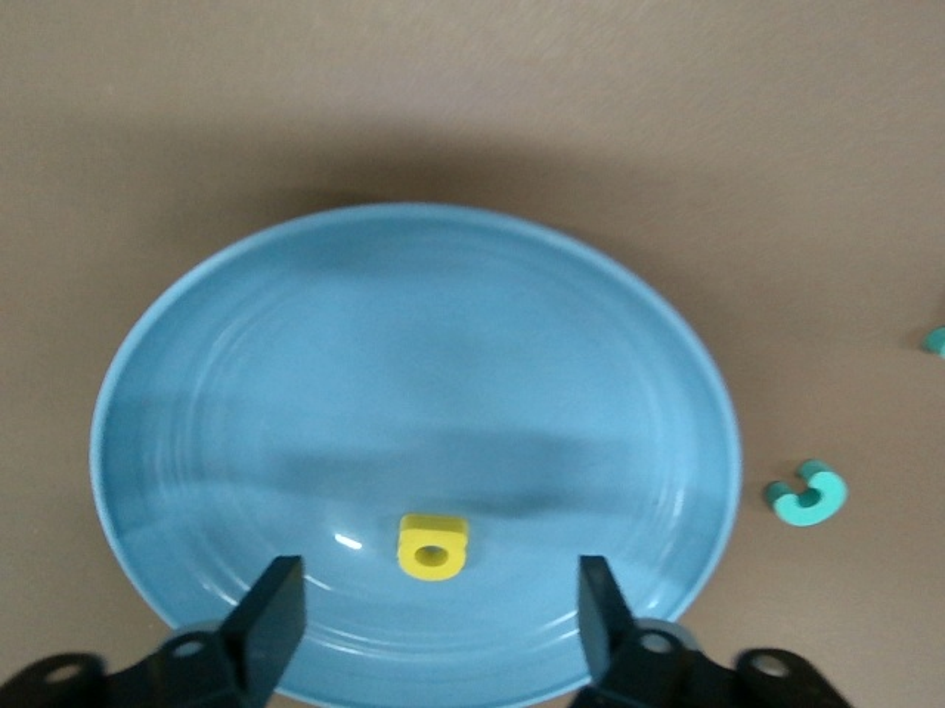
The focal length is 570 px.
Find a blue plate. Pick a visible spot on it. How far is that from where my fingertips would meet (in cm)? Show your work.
Where the fingertips would meet: pixel (441, 576), depth ≈ 16.4 cm
Blue plate: pixel (362, 368), depth ≈ 17.9 cm
Forward = object depth − fingertip depth = 17.9 − 16.4 = 1.5 cm
Right of the fingertips ≈ -2.5 cm
Down from the fingertips ≈ -6.0 cm
Distance = √(forward² + right² + down²) = √(1.5² + (-2.5)² + (-6.0)²) = 6.7 cm
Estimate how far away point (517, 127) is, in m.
0.153
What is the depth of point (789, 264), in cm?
17.2
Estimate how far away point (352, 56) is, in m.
0.145
